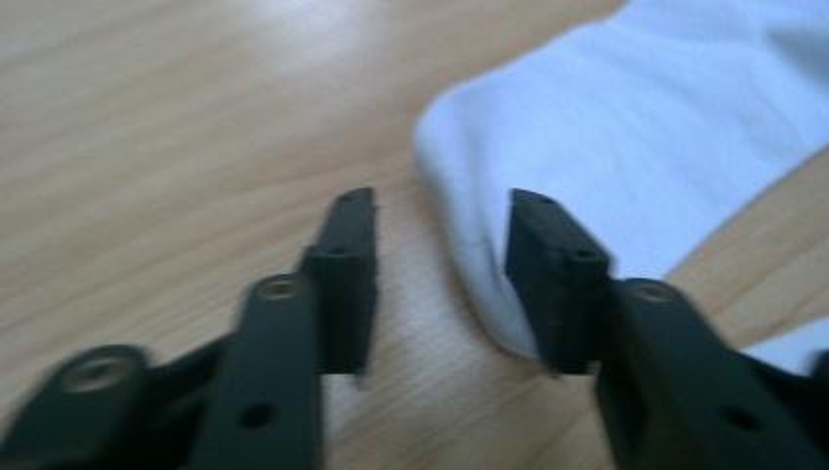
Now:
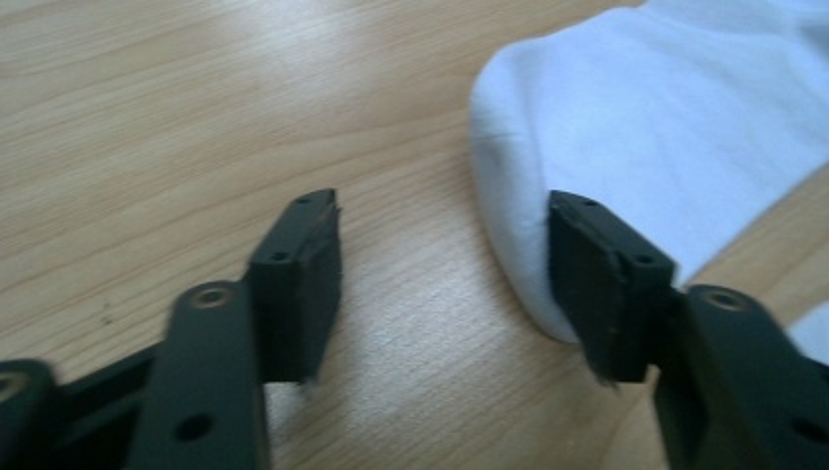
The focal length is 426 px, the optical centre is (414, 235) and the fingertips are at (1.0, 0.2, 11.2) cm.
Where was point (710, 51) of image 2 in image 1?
[673, 65]
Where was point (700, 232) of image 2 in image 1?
[653, 251]
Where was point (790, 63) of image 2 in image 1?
[756, 74]
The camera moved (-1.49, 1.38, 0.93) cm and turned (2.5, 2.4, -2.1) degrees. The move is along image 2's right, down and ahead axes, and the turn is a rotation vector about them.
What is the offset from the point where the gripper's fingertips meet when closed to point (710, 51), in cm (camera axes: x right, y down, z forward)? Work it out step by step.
In image 1: (673, 65)
Lens distortion: small
Without the rotation = (673, 65) rotated by (-2.5, -2.4, 2.1) degrees = (651, 99)
Parallax in x = 651 - 710 = -59 px
Pixels from centre = 651 - 414 = 237 px
Depth = (focal length * move right - pixels from centre * move ahead) / parallax = (426 * (-1.49) - 237 * 0.93) / (-59) = (-634.74 - 220.41) / (-59) = -855.15 / (-59) = 14.5 cm
Right of the camera = (x - centre x) * depth / focal length = (710 - 414) * 14.5 / 426 = 10.1 cm
Down from the camera = (y - centre y) * depth / focal length = (51 - 235) * 14.5 / 426 = -6.3 cm
From the fingertips = (right, down, depth) - fingertips = (10.1, -6.3, 14.5) - (1.0, 0.2, 11.2) = (9.1, -6.5, 3.3) cm
Between the fingers? no
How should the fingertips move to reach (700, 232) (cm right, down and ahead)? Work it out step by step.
In image 1: (653, 251)
Lens distortion: small
Without the rotation = (653, 251) rotated by (-2.5, -2.4, 2.1) degrees = (630, 277)
Parallax in x = 630 - 700 = -70 px
Pixels from centre = 630 - 414 = 216 px
Depth = (focal length * move right - pixels from centre * move ahead) / parallax = (426 * (-1.49) - 216 * 0.93) / (-70) = (-634.74 - 200.88) / (-70) = -835.62 / (-70) = 11.9 cm
Right of the camera = (x - centre x) * depth / focal length = (700 - 414) * 11.9 / 426 = 8.0 cm
Down from the camera = (y - centre y) * depth / focal length = (232 - 235) * 11.9 / 426 = -0.1 cm
From the fingertips = (right, down, depth) - fingertips = (8.0, -0.1, 11.9) - (1.0, 0.2, 11.2) = (7.0, -0.3, 0.7) cm
Between the fingers? no
